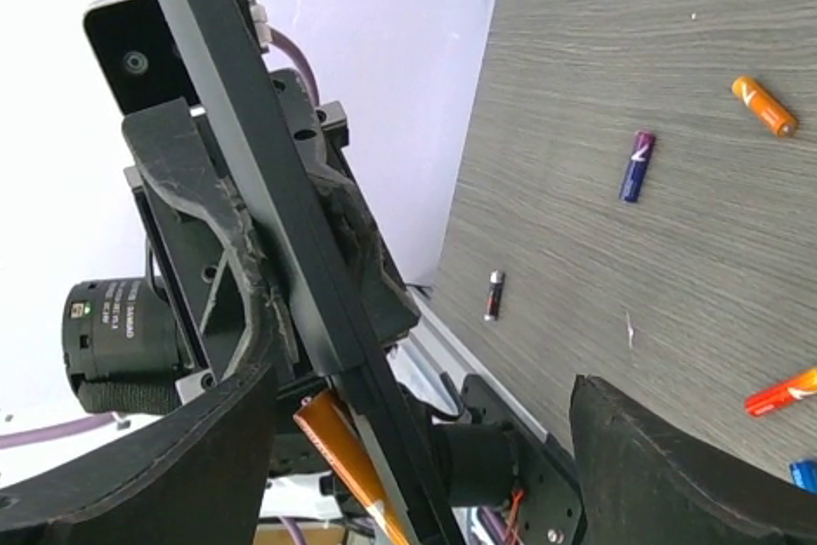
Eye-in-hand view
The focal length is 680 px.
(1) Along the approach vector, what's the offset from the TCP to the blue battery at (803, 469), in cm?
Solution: Around 5.0 cm forward.
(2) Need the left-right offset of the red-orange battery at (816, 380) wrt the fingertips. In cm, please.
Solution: 16.4 cm right, approximately.
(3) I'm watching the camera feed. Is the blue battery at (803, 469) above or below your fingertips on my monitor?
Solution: The blue battery at (803, 469) appears below the fingertips in the image.
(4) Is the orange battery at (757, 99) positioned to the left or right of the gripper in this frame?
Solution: Right, as far as I can tell.
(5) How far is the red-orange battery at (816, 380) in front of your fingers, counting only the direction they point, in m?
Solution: About 0.077 m, forward only.
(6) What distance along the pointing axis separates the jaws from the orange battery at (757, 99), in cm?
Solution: Around 20.5 cm forward.
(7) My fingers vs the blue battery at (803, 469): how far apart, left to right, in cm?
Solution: 16.1 cm right, roughly.
